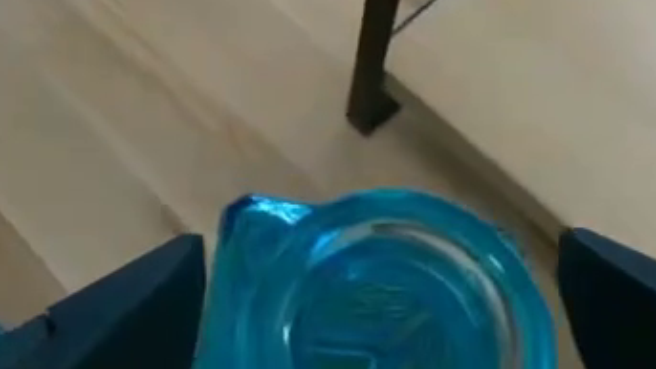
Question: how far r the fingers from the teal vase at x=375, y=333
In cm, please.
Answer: 1.7 centimeters

